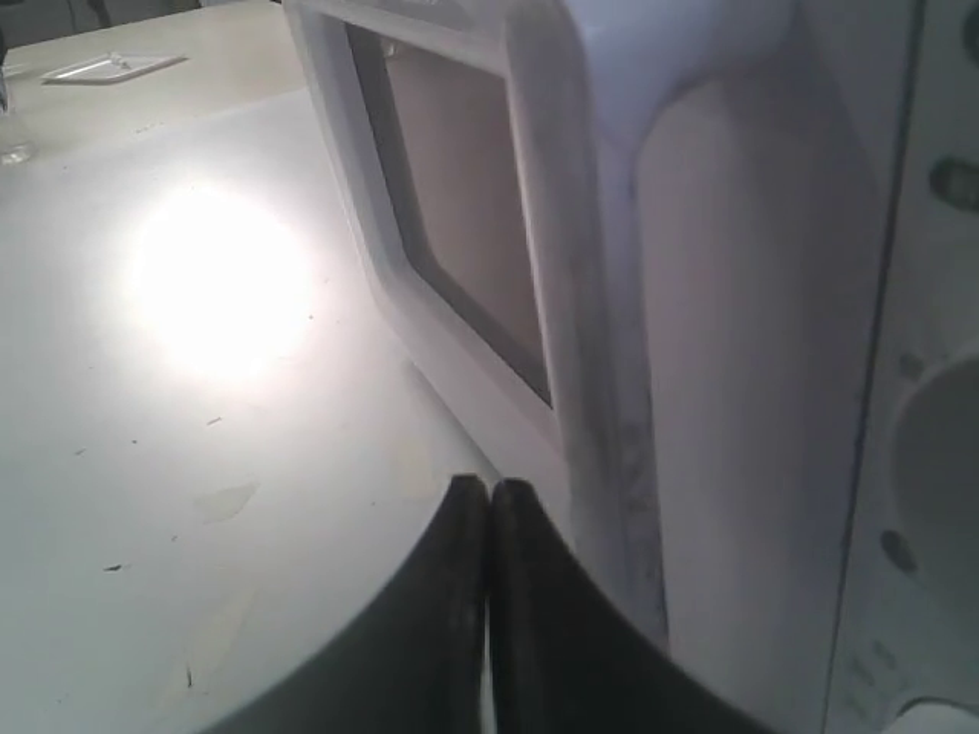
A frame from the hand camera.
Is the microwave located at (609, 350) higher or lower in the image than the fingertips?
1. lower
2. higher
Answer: 2.
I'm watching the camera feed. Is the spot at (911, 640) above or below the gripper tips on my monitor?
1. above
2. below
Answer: 2.
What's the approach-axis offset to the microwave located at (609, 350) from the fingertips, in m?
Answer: 0.016 m.
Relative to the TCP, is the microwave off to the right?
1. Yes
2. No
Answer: 1.
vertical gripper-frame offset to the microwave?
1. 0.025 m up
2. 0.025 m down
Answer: 1.
